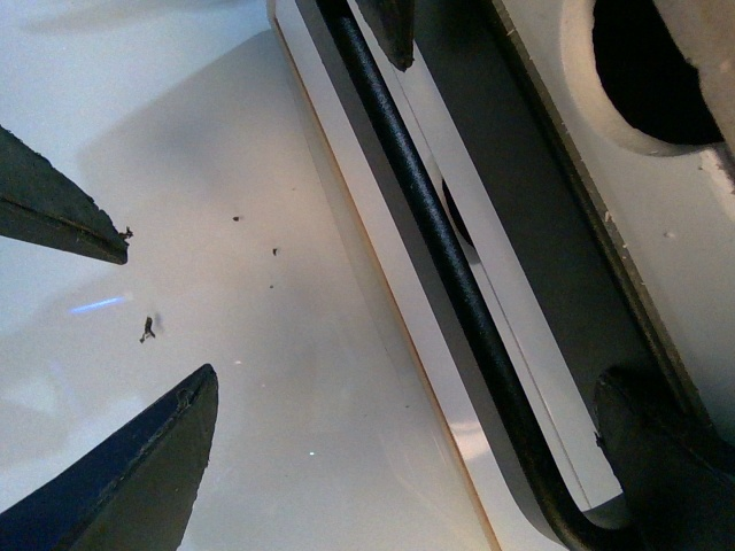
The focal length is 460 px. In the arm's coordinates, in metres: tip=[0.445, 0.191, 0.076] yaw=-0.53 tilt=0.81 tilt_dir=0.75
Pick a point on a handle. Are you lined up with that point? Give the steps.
Handle: at (442, 270)
Going straight down, the gripper lands at: (294, 389)
Gap right in the image ~ 0.003 m
Gap up in the image ~ 0.021 m
Image right, in the arm's axes = (cos(yaw), sin(yaw)) = (cos(-0.53), sin(-0.53)) = (0.863, -0.506)
Image up, in the arm's axes = (-sin(yaw), cos(yaw)) = (0.506, 0.863)
Move = gap right * image right + gap up * image up = 0.003 * (0.863, -0.506) + 0.021 * (0.506, 0.863) = (0.013, 0.017) m
New position = tip + move = (0.445, 0.191) + (0.013, 0.017) = (0.458, 0.208) m
Length of the move = sqrt(0.013**2 + 0.017**2) = 0.021 m
Lined up (within 0.02 m)? 0.021 >= 0.02, so no
